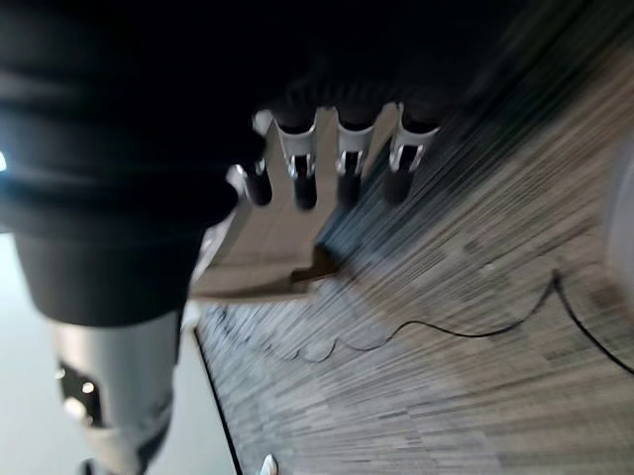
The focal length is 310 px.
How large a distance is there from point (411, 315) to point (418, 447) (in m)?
0.408

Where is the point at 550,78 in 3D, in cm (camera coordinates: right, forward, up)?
(41.3, 52.2, 29.2)

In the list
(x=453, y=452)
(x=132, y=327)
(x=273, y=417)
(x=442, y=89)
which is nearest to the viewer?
(x=442, y=89)

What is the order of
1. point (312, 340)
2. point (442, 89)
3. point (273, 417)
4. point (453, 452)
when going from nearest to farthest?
1. point (442, 89)
2. point (453, 452)
3. point (312, 340)
4. point (273, 417)

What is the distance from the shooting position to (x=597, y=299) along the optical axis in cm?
53.0

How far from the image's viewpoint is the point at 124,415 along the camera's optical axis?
111mm

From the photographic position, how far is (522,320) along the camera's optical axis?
63.4 centimetres

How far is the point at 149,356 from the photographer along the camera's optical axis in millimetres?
105

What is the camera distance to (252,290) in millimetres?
831

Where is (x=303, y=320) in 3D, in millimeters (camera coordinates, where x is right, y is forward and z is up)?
(0, 1290, -279)

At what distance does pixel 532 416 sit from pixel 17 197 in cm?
87.2

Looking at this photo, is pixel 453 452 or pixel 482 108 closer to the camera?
pixel 482 108

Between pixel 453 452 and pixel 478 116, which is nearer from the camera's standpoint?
pixel 478 116

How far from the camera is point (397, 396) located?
3.096ft

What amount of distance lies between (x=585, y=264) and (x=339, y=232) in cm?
61.5

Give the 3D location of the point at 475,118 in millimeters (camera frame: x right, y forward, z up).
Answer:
(343, 630, 270)

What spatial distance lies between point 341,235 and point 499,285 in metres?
0.476

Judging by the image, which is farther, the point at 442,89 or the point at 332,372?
the point at 332,372

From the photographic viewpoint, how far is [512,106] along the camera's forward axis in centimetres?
57.5

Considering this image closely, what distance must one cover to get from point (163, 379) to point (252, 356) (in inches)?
72.06

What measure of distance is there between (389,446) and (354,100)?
1.186m

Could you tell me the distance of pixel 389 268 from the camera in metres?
0.878

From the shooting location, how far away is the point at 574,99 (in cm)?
50.4
